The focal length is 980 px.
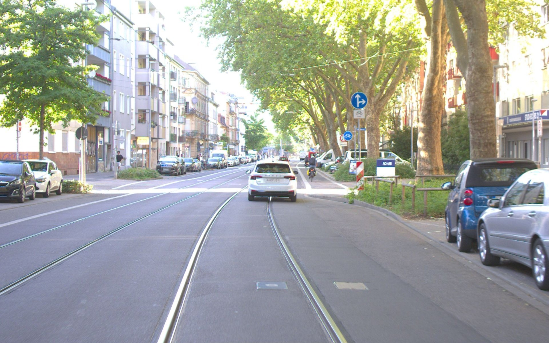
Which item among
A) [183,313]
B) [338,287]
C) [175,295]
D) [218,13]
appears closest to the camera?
[183,313]

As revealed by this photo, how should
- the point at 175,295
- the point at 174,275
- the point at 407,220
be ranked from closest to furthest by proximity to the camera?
the point at 175,295, the point at 174,275, the point at 407,220

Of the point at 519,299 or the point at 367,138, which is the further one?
the point at 367,138

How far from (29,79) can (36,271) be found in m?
31.2

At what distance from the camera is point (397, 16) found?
50351 mm

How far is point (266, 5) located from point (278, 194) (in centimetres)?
2814

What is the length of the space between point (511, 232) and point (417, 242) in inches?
215

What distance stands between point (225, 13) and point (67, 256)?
48316mm

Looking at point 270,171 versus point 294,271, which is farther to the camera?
point 270,171

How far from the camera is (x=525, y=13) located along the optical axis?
4906cm

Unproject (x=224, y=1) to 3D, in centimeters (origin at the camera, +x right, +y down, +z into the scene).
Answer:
(-299, -1034, 6127)

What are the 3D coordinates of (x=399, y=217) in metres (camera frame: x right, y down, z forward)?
(3.42, 1.33, 26.40)

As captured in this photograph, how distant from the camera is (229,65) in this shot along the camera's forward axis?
76157 mm

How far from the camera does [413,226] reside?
75.6 ft

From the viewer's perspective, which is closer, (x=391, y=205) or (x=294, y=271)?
(x=294, y=271)

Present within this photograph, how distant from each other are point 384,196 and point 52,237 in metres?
16.2

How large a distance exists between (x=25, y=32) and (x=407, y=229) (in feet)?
94.8

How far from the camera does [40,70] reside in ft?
141

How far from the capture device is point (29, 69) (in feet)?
137

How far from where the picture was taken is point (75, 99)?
42.5m

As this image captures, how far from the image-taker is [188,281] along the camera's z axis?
39.8 ft

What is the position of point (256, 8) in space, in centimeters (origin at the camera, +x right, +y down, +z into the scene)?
(-100, -977, 6040)

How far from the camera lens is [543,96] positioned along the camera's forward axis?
65.1 m
